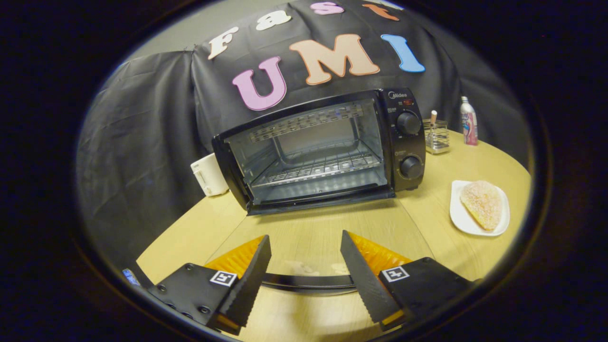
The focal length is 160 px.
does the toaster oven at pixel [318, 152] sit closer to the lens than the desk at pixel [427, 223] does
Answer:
nope
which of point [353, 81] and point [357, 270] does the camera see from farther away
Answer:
point [353, 81]
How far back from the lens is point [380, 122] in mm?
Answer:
191
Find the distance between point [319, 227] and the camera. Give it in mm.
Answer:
231
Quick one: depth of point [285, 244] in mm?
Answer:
213
